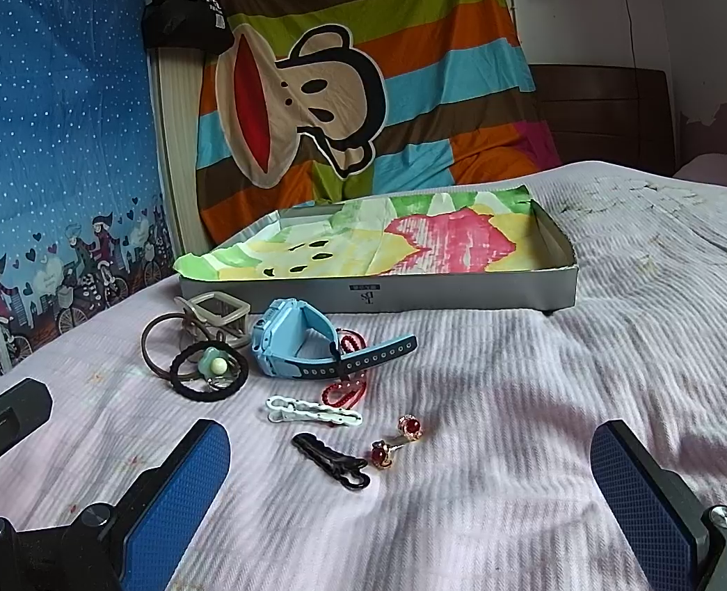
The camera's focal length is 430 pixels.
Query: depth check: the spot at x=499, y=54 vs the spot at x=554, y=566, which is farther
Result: The spot at x=499, y=54.
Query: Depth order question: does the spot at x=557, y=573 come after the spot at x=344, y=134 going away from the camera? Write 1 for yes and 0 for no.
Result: 0
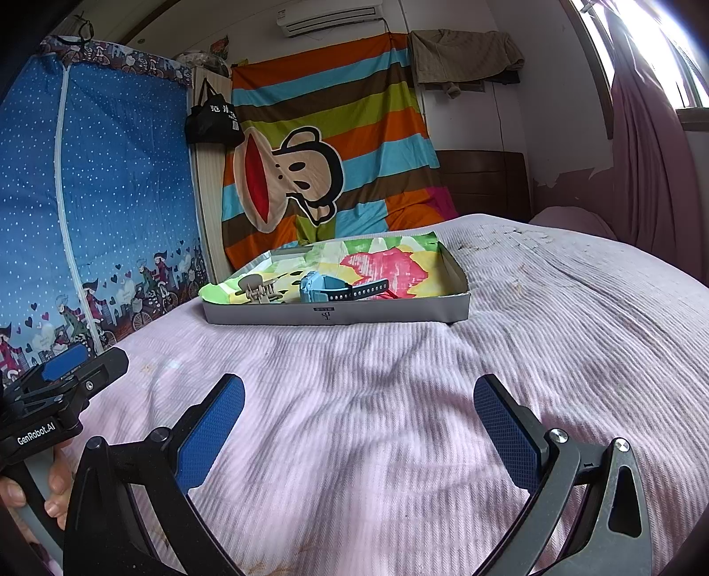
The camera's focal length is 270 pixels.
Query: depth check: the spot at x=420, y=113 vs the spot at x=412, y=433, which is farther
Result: The spot at x=420, y=113.
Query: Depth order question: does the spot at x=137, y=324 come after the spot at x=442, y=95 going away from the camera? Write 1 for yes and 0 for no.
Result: 0
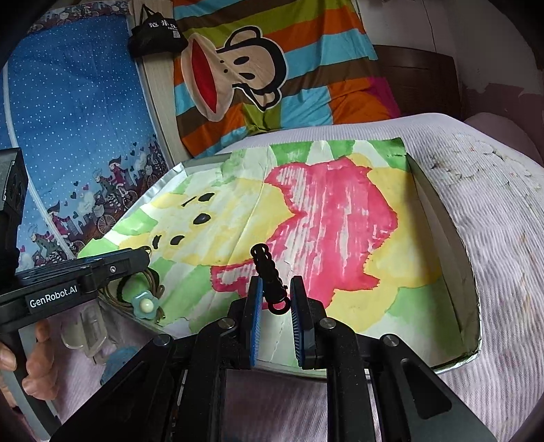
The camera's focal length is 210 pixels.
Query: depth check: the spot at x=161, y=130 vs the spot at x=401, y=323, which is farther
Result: The spot at x=161, y=130.
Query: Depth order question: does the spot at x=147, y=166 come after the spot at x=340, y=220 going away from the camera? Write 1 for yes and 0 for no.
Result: 1
